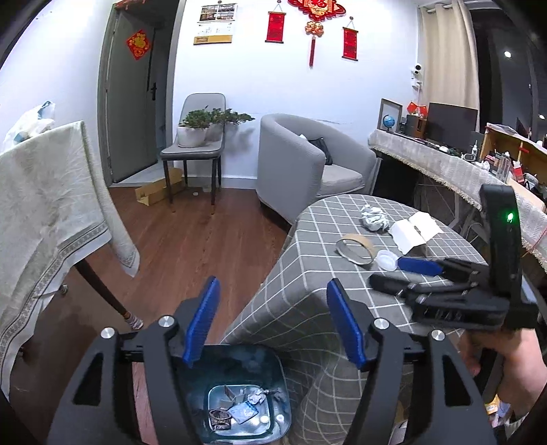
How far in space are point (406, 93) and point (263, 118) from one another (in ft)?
4.703

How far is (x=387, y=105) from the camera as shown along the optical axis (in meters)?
1.473

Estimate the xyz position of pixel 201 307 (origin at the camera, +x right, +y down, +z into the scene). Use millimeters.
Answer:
(-32, 38, 86)

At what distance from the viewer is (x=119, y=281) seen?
78.3cm

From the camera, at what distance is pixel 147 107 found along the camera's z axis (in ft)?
6.332

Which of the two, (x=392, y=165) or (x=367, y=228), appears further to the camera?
(x=392, y=165)

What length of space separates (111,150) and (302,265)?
2.344 m

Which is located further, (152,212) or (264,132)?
(152,212)

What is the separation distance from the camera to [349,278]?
26.2 centimetres

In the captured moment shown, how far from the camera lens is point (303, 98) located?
146.7 centimetres

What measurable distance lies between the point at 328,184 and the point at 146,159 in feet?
7.429

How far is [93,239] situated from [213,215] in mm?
1042

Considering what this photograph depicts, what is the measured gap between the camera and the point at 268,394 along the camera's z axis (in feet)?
1.552

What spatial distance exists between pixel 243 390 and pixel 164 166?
1334mm

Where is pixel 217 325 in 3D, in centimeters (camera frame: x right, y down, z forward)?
(-21.0, 38.7, 71.0)

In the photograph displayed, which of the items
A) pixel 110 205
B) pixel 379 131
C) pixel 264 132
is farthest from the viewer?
pixel 379 131

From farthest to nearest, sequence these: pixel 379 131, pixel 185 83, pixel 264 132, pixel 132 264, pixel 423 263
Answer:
pixel 379 131 → pixel 185 83 → pixel 264 132 → pixel 132 264 → pixel 423 263

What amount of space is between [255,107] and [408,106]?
1427 millimetres

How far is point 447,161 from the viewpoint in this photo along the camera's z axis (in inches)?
33.04

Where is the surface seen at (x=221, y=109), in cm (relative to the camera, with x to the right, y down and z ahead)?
(-39.5, -85.8, 140.1)

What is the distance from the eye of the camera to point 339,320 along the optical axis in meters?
0.089

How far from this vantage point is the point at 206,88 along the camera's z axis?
137.0cm
